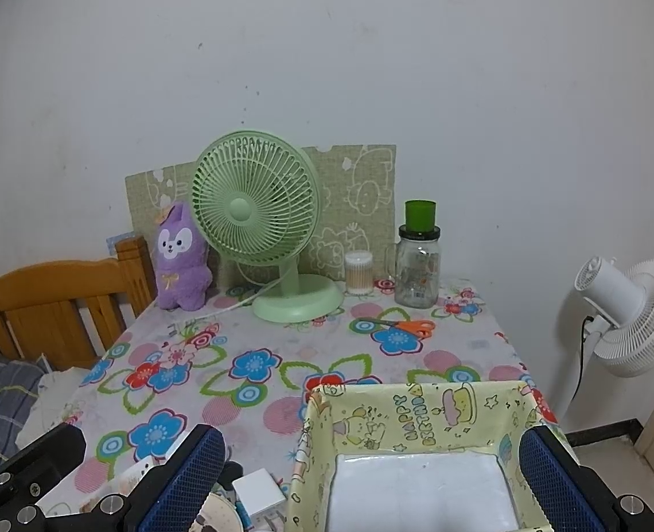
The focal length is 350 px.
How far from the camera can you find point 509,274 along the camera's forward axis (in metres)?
0.728

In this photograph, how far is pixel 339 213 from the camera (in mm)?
713

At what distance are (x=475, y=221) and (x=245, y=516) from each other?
0.671 m

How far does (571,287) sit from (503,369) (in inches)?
18.67

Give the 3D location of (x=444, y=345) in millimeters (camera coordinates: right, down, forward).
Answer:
(175, 116, 497)

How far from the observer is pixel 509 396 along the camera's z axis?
10.82 inches

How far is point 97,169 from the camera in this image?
0.691 m

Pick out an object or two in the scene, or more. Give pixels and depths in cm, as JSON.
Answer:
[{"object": "white floor fan", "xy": [633, 325], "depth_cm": 51.6}, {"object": "yellow patterned box", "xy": [415, 485], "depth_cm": 27.0}]

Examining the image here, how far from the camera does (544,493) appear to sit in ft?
0.224

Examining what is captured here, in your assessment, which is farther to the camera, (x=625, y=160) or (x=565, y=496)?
(x=625, y=160)

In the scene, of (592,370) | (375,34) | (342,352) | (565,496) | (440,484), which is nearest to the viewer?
(565,496)

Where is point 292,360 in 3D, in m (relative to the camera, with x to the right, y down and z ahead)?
(-0.051, 0.134, 0.495)

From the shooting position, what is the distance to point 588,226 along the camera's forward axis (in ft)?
2.191

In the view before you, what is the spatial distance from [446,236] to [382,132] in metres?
0.252

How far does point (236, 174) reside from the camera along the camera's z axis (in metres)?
0.484

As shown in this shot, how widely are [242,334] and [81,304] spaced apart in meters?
0.586

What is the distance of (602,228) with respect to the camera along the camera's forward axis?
0.664 meters
